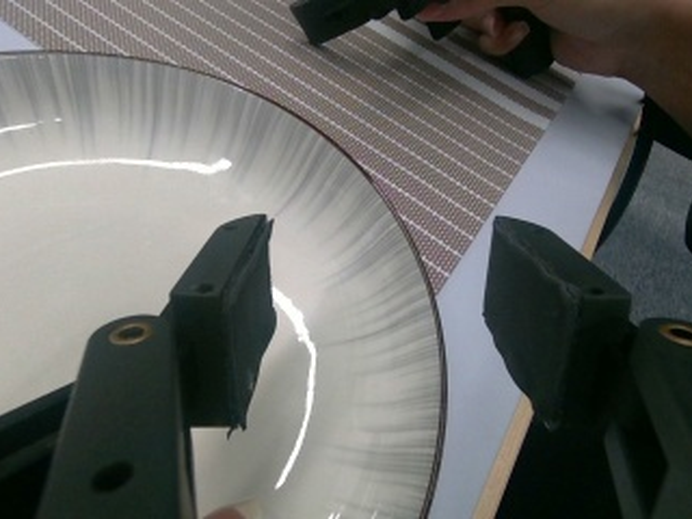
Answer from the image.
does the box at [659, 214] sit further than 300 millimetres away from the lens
Can't see any box.
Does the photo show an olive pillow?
Nope.
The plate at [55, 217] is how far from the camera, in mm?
153
